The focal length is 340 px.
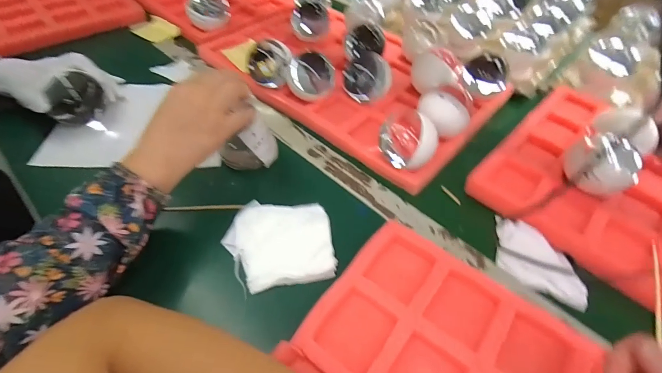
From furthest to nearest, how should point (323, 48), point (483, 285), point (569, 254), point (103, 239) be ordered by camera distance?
point (323, 48), point (569, 254), point (483, 285), point (103, 239)

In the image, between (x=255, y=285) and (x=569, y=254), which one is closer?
(x=255, y=285)

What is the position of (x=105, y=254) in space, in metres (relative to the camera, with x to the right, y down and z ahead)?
(-0.207, 0.063, 0.310)

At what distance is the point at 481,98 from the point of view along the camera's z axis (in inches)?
21.87

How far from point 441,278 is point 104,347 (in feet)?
0.981

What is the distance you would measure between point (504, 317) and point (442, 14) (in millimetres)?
624

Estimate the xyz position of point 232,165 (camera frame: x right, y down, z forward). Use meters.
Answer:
(-0.136, -0.029, 0.466)

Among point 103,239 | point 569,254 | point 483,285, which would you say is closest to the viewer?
point 103,239

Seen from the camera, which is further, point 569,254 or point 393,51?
point 393,51

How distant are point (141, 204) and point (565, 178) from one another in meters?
0.521

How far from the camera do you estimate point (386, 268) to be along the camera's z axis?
349 mm

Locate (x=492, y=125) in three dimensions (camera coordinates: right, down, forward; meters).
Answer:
(0.301, -0.113, 0.633)

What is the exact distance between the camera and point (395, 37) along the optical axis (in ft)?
2.314

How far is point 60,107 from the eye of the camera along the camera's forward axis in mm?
475

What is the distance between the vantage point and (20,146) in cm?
49.9

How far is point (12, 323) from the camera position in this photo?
26.8 centimetres

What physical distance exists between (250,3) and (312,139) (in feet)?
1.572

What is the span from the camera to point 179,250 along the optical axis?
42.4 centimetres

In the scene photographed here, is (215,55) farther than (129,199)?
Yes

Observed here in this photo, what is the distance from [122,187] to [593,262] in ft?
1.647

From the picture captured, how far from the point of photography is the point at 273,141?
0.473m

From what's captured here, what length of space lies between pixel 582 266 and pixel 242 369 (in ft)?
1.248

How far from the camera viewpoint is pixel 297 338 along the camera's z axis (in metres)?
0.302
